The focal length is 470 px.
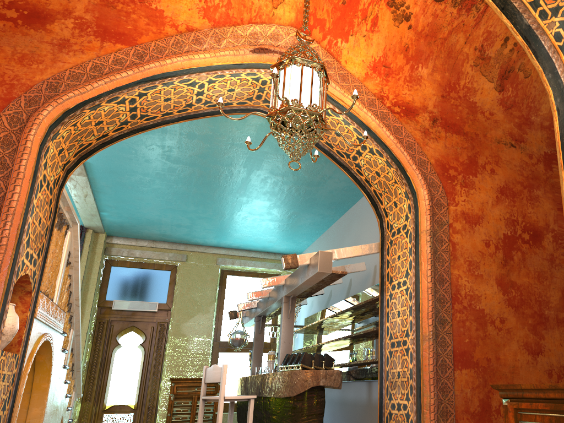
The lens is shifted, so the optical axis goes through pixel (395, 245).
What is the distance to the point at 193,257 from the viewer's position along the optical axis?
37.7 ft

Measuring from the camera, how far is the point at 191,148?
22.7ft

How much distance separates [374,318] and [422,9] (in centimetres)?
443

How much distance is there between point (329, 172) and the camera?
25.5 feet

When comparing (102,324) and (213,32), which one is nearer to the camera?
(213,32)

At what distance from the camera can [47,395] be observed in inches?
212

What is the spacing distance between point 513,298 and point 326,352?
16.1ft

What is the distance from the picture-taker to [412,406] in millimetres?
4941

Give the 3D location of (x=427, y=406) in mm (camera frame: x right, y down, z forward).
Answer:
(348, 1612, 4696)

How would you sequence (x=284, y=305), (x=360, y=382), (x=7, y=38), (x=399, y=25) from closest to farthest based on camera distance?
(x=7, y=38) < (x=399, y=25) < (x=284, y=305) < (x=360, y=382)

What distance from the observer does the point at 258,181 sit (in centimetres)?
806

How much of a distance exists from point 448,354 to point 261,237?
7283mm

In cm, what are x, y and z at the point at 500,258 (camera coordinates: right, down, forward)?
(127, 16, 565)

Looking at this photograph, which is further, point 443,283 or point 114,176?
point 114,176

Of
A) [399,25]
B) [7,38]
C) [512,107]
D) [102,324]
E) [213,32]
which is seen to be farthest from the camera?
[102,324]

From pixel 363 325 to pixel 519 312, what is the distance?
3.07 metres

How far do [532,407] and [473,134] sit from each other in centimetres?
399

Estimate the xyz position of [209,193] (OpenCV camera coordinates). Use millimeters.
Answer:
(-3387, -936, 8523)

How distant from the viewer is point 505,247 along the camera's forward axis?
5.73 metres

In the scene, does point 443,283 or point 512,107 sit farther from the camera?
point 512,107

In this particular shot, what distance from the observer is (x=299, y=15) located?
16.3 feet

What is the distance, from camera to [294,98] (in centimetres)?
369

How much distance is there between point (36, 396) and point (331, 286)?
5309 millimetres
